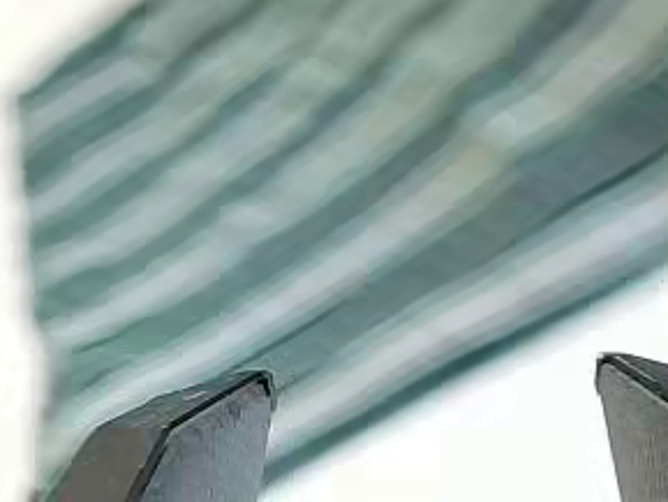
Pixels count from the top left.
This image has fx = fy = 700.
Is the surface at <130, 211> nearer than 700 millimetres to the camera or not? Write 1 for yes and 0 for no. 1
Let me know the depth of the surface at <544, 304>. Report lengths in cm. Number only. 18.9
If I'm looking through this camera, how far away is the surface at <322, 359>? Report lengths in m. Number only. 0.237
